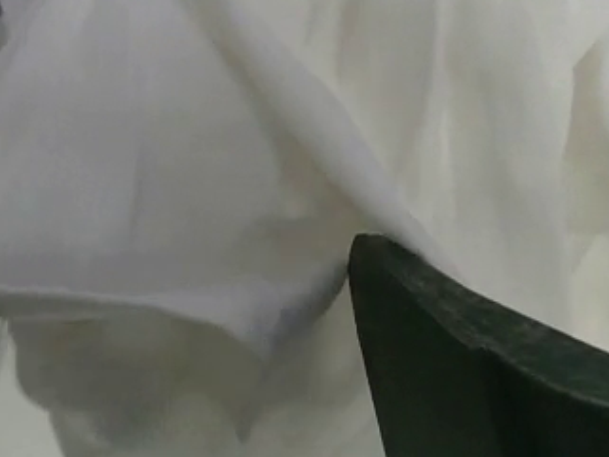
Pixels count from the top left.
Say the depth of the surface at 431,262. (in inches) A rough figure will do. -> ~6 in
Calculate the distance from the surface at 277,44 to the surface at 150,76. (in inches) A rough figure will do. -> ~1 in
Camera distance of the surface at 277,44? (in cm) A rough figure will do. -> ~14 cm
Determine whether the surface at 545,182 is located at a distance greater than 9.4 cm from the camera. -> Yes
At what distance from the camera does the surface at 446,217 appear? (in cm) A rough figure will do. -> ~15 cm
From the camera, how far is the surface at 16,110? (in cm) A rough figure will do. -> ~13 cm
